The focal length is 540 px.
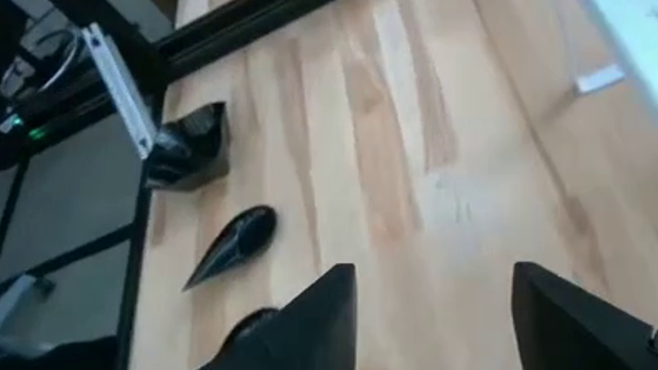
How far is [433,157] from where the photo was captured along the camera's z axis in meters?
0.427

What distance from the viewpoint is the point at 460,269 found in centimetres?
36.4

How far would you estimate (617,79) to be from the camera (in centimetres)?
37.4

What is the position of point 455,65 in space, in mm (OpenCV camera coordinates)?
(111, -104, 468)

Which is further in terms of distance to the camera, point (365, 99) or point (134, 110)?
point (134, 110)

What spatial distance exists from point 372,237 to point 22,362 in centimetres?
66.7

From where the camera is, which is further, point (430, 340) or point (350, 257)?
point (350, 257)

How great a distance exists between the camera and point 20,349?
90.9 cm

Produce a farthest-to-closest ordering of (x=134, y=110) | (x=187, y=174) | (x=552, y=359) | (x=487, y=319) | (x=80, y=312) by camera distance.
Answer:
(x=80, y=312)
(x=134, y=110)
(x=187, y=174)
(x=487, y=319)
(x=552, y=359)

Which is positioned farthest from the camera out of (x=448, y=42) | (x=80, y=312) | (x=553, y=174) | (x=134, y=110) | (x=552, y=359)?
(x=80, y=312)

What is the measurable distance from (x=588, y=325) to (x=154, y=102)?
66.2 centimetres

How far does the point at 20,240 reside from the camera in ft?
7.595

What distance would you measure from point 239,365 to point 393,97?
1.430 feet

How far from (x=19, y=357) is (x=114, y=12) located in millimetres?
549

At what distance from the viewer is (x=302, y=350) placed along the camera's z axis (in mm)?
70

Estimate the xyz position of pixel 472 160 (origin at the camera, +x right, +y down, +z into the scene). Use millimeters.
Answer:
(110, -19, 405)

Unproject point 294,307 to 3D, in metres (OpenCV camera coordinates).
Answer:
(-0.005, 0.019, 0.086)

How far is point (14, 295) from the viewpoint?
2.014 meters

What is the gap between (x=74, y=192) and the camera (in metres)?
2.321

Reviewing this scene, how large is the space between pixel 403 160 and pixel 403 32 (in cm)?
15.6

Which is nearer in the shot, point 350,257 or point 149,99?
point 350,257

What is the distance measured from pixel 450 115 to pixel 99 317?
1.679 meters

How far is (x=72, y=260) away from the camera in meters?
2.064
